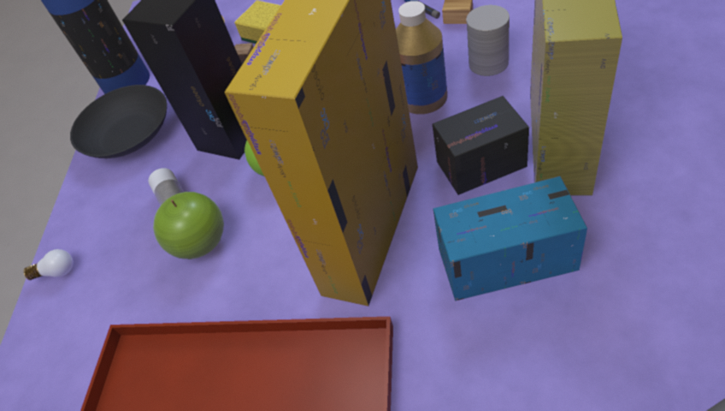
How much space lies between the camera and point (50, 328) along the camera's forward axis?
0.67 metres

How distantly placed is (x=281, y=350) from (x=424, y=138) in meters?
0.32

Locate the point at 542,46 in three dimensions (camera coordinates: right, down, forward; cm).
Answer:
(16.2, -14.3, 53.8)

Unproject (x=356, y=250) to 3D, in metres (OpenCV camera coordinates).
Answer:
(-0.005, 0.042, 0.553)

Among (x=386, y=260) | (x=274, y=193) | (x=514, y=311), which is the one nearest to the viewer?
(x=274, y=193)

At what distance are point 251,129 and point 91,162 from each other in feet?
1.63

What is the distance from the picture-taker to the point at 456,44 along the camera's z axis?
84.6 cm

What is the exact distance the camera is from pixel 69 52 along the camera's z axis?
2497 millimetres

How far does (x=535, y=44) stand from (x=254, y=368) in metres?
0.45

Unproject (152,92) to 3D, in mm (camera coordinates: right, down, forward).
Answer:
(-303, -163, 861)

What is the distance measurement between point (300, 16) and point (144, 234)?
15.75 inches

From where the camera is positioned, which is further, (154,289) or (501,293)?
(154,289)

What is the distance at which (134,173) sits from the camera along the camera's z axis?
0.80 metres

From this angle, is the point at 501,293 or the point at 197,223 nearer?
the point at 501,293

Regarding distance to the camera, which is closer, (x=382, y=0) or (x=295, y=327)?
(x=382, y=0)

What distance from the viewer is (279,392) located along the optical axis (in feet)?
1.87

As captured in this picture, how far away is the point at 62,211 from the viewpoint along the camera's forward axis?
2.569ft

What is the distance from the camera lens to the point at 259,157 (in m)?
0.46

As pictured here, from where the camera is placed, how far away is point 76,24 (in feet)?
2.65

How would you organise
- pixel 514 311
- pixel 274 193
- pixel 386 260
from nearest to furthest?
1. pixel 274 193
2. pixel 514 311
3. pixel 386 260

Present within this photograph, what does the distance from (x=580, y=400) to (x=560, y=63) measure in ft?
0.96

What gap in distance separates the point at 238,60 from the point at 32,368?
0.42m

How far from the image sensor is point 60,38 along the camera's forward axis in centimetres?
258.3
